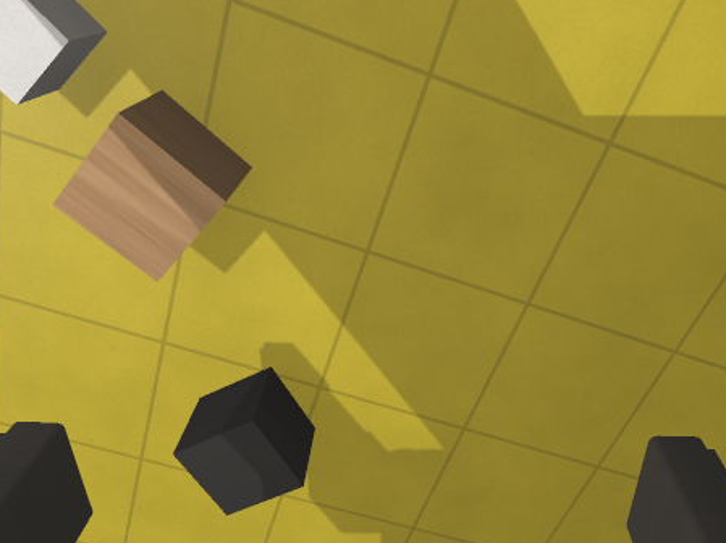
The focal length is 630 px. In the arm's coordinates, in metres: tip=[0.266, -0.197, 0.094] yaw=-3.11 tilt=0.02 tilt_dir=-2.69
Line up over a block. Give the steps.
Block: pixel (20, 28)
Going straight down, the gripper lands at: (376, 279)
Gap right in the image ~ -0.076 m
Gap up in the image ~ 0.069 m
Image right, in the arm's axes = (cos(yaw), sin(yaw)) = (cos(-3.11), sin(-3.11)) = (-1.000, -0.032)
Image up, in the arm's axes = (-sin(yaw), cos(yaw)) = (0.032, -1.000)
Move = gap right * image right + gap up * image up = -0.076 * (-1.000, -0.032) + 0.069 * (0.032, -1.000) = (0.078, -0.067) m
Goal = tip + move = (0.266, -0.197) + (0.078, -0.067) = (0.344, -0.264) m
Length of the move = sqrt(0.078**2 + (-0.067)**2) = 0.103 m
Lined up before the move (within 0.02 m)? 0.103 >= 0.02, so no
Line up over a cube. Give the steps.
Cube: pixel (248, 441)
Going straight down, the gripper lands at: (376, 279)
Gap right in the image ~ -0.037 m
Gap up in the image ~ -0.040 m
Image right, in the arm's axes = (cos(yaw), sin(yaw)) = (cos(-3.11), sin(-3.11)) = (-1.000, -0.032)
Image up, in the arm's axes = (-sin(yaw), cos(yaw)) = (0.032, -1.000)
Move = gap right * image right + gap up * image up = -0.037 * (-1.000, -0.032) + (-0.040) * (0.032, -1.000) = (0.036, 0.041) m
Goal = tip + move = (0.266, -0.197) + (0.036, 0.041) = (0.302, -0.156) m
Length of the move = sqrt(0.036**2 + 0.041**2) = 0.055 m
Lined up before the move (within 0.02 m)? 0.055 >= 0.02, so no
